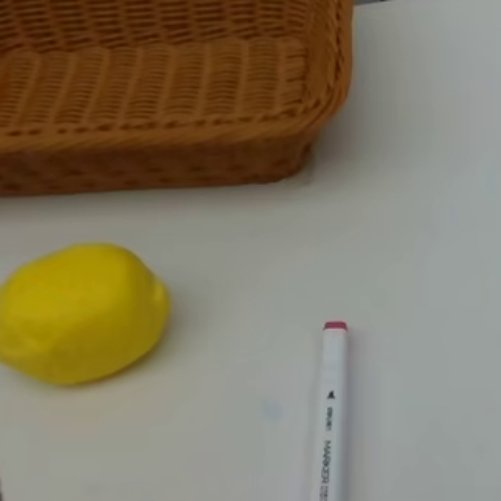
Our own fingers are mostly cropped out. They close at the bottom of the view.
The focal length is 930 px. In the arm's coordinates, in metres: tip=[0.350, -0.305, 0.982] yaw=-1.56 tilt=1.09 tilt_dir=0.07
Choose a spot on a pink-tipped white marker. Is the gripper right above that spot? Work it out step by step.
Pink-tipped white marker: at (328, 469)
Spot straight below the gripper: below the image
Error right in the image ≈ -0.020 m
Error up in the image ≈ 0.140 m
Image right, in the arm's axes = (cos(yaw), sin(yaw)) = (cos(-1.56), sin(-1.56)) = (0.011, -1.000)
Image up, in the arm's axes = (-sin(yaw), cos(yaw)) = (1.000, 0.011)
Move = error right × image right + error up × image up = -0.020 × (0.011, -1.000) + 0.140 × (1.000, 0.011) = (0.140, 0.022) m
New position = tip + move = (0.350, -0.305) + (0.140, 0.022) = (0.490, -0.283) m
Distance to move = √(0.140² + 0.022²) = 0.142 m
Lined up (within 0.02 m)? 0.142 ≥ 0.02, so no
